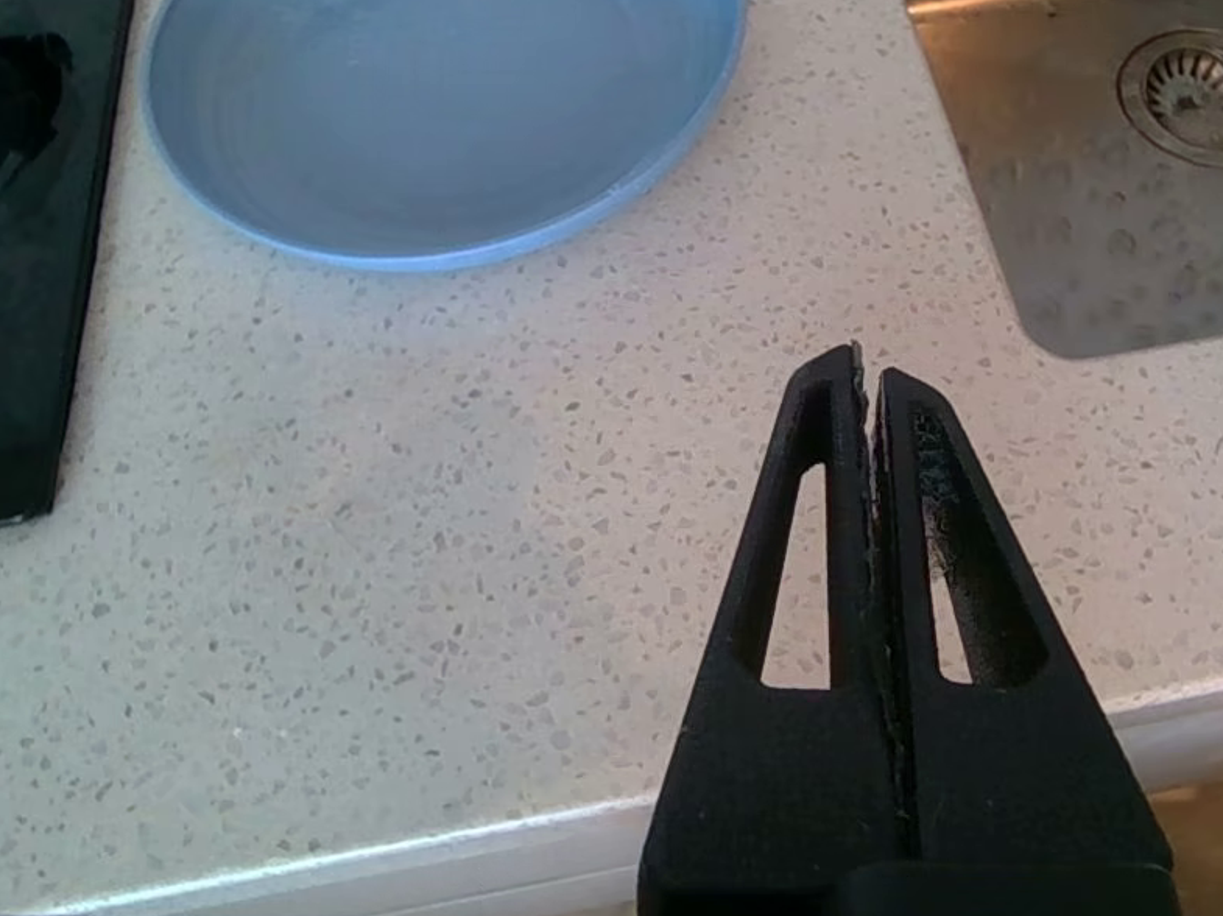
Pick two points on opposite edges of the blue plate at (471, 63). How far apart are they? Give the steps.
Physical span ≈ 20.1 cm
Edge pixels: (150, 63), (734, 63)
Apparent span = 734 − 150 = 584 px
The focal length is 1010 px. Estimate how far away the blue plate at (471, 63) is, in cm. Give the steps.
Distance from the camera = focal length × physical span / apparent span = 1010 × 20.1 / 584 = 34.8 cm
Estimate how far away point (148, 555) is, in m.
0.280
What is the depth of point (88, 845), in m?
0.247
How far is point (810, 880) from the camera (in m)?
0.071
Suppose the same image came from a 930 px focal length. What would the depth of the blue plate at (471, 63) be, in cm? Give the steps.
Distance from the camera = focal length × physical span / apparent span = 930 × 20.1 / 584 = 32.0 cm
